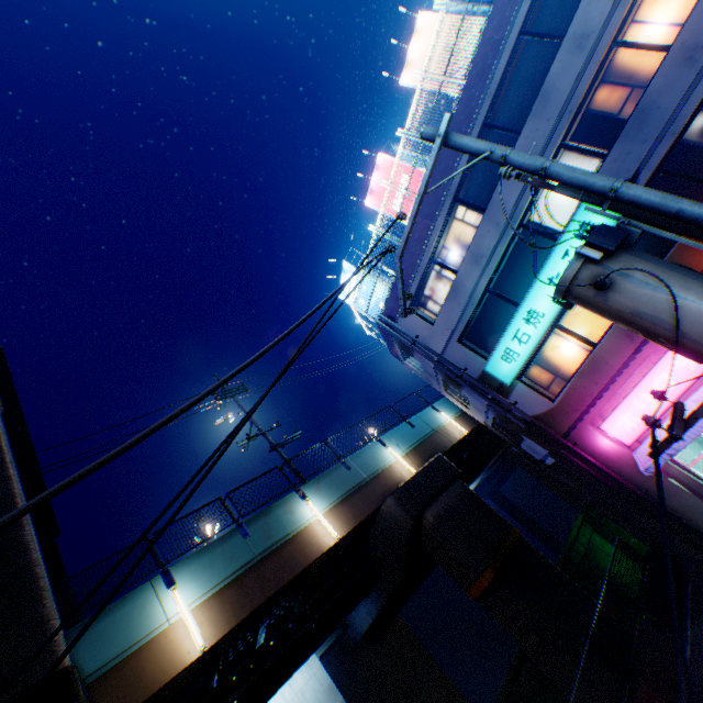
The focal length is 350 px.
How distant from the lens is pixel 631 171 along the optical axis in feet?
35.6

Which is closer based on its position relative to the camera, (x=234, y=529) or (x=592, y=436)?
(x=234, y=529)

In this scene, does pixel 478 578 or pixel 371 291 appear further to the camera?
pixel 371 291

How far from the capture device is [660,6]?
397 inches

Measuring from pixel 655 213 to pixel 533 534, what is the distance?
6214 cm

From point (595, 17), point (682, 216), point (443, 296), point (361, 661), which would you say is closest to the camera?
point (682, 216)

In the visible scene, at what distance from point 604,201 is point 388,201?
53.8 feet

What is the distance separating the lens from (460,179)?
14.6 m

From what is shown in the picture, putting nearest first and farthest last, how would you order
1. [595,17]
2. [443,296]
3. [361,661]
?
[595,17]
[443,296]
[361,661]

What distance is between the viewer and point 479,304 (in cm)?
1566

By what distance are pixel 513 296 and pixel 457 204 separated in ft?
15.4

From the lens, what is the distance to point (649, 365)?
12.0 metres

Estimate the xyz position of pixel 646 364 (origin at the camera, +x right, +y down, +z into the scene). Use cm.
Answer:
(1012, 43, 1206)

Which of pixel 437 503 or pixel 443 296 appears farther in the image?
pixel 443 296

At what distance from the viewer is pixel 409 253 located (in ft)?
55.6

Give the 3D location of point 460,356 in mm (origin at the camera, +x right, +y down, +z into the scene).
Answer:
(5053, 229, 16250)

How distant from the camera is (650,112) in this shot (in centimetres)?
1027

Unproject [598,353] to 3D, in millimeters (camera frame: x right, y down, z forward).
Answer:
(8775, 59, 12508)

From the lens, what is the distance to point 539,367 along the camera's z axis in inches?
574

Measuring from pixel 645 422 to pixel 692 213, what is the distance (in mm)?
2176

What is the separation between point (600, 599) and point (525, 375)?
7.90 metres

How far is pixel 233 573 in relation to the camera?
1112 cm

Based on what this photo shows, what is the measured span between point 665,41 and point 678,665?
50.9ft
